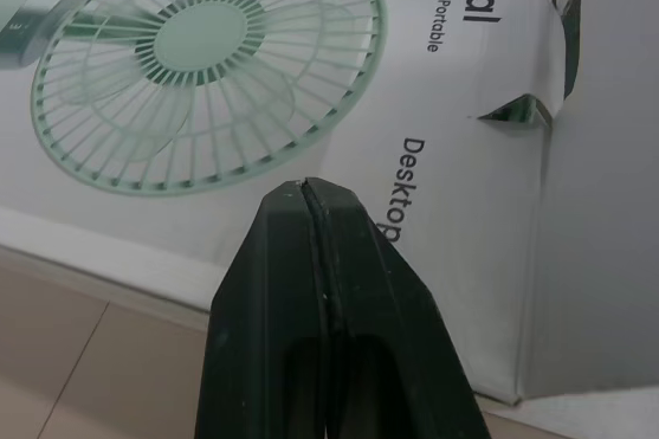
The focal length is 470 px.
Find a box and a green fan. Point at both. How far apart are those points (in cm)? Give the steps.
Box: at (121, 72), depth ≈ 14.5 cm
Green fan: at (221, 53), depth ≈ 14.0 cm
Gap in the image plane ≈ 3.2 cm
Depth gap = 14.5 - 14.0 = 0.5 cm
Total distance = √(gap in the image plane² + depth gap²) = √(3.2² + 0.5²) = 3.2 cm
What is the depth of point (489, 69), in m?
0.119
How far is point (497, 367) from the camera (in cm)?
8.4
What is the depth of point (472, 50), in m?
0.123
